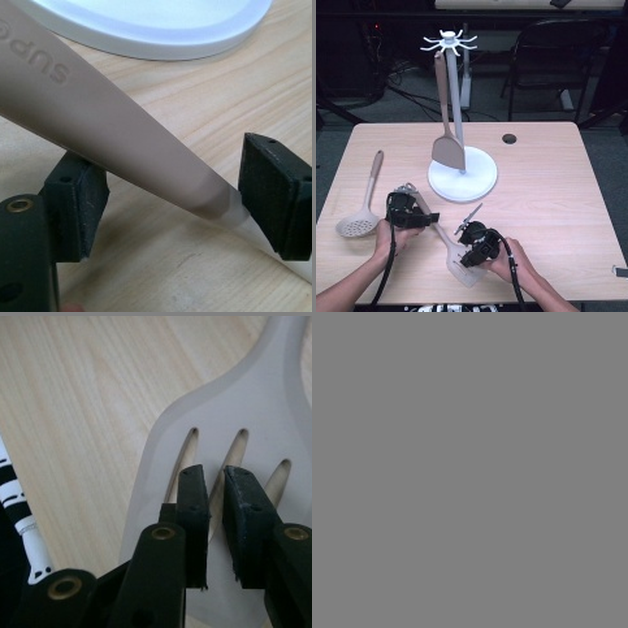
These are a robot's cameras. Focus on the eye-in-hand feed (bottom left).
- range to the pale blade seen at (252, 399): 4.4 inches
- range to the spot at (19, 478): 5.9 inches
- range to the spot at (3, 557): 6.6 inches
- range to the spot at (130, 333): 5.3 inches
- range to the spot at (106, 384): 5.4 inches
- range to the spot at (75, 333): 5.7 inches
